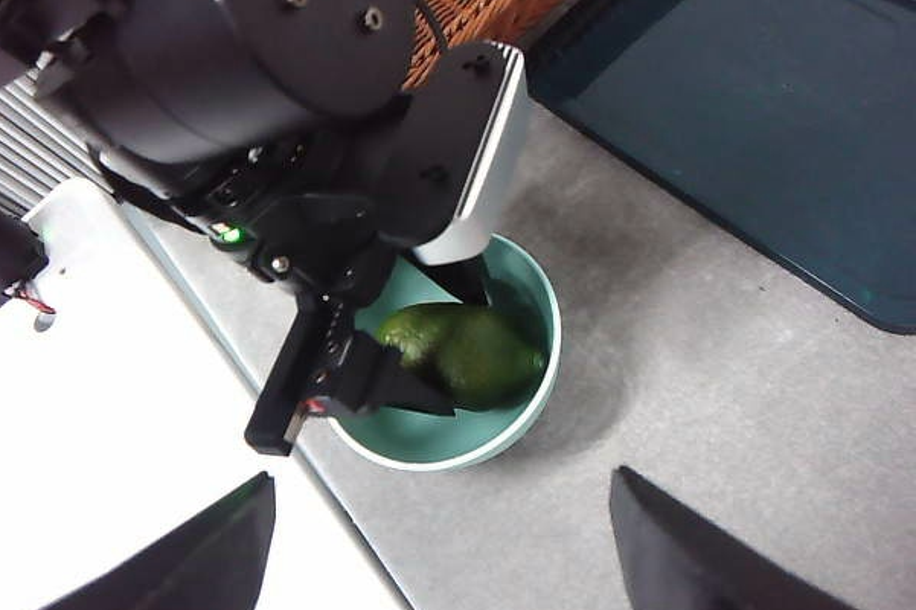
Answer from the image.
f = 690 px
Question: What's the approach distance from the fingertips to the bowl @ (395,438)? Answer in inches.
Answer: About 7.4 inches along the axis.

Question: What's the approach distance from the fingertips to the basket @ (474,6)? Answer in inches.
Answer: About 12.0 inches along the axis.

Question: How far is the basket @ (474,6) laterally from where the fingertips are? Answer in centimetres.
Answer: 1.8 centimetres to the right, roughly.

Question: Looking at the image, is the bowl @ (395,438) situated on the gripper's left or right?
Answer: Should be left.

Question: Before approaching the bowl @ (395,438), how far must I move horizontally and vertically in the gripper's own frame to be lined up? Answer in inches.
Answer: Go 0.9 inches to the left and 3.9 inches down.

